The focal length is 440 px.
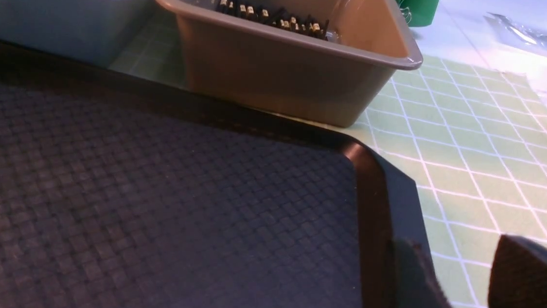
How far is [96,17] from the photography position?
1.191 feet

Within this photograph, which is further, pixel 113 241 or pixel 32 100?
pixel 32 100

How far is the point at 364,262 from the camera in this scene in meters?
0.293

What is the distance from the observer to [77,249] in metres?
0.258

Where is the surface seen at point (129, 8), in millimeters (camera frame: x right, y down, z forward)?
(-124, -126, 390)

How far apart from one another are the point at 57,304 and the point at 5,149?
13.2 centimetres

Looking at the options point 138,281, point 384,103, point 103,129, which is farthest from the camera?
point 384,103

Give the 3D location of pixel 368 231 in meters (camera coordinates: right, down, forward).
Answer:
(0.067, 0.055, 0.309)

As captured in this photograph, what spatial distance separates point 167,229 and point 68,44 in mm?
209

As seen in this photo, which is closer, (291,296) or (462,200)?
(291,296)

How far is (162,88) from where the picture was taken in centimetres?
39.7

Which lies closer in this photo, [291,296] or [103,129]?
[291,296]

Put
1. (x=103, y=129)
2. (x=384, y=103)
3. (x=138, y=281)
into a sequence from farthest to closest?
(x=384, y=103), (x=103, y=129), (x=138, y=281)

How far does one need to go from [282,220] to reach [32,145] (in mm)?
181

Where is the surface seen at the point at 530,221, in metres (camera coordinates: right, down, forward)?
(0.226, 0.060, 0.379)

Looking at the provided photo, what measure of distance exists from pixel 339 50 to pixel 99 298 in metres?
0.243

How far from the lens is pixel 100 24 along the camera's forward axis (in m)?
0.369

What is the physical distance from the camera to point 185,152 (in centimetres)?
34.8

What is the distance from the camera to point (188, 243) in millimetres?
279

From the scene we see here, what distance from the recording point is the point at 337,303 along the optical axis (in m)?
0.266

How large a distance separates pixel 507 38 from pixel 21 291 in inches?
32.92

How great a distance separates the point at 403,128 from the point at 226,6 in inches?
10.74

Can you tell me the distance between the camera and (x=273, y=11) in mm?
609
